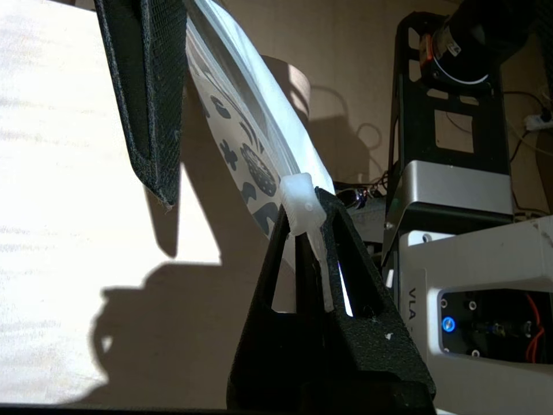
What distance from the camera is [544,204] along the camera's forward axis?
125.9 cm

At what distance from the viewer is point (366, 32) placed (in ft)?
4.139

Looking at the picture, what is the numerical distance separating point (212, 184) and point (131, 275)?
0.069m

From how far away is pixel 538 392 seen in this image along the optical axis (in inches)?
9.26

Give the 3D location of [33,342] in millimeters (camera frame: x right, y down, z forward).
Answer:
(-119, 66, 181)

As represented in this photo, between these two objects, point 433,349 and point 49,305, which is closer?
point 49,305

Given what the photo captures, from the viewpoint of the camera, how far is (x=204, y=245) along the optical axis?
0.216 meters

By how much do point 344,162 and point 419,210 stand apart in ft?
2.303

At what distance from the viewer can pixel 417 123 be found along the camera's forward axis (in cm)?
45.9

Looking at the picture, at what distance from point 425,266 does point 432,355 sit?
85 mm

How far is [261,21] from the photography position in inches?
45.13

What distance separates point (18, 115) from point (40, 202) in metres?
0.051

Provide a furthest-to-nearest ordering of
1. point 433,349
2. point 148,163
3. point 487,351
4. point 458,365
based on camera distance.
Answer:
point 487,351 → point 433,349 → point 458,365 → point 148,163

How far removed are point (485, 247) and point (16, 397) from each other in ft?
1.053

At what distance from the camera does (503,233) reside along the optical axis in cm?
28.1

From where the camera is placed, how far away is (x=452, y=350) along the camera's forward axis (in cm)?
41.3

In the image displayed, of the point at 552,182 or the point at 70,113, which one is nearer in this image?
the point at 70,113

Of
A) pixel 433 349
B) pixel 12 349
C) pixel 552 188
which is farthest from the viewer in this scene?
pixel 552 188

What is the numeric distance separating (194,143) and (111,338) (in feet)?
0.386

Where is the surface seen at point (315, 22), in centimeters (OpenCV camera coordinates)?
(12.7, -59.4, 120.7)

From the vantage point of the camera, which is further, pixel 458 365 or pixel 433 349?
pixel 433 349

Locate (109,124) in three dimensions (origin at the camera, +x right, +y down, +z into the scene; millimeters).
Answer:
(-97, -48, 218)

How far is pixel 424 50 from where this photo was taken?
475mm
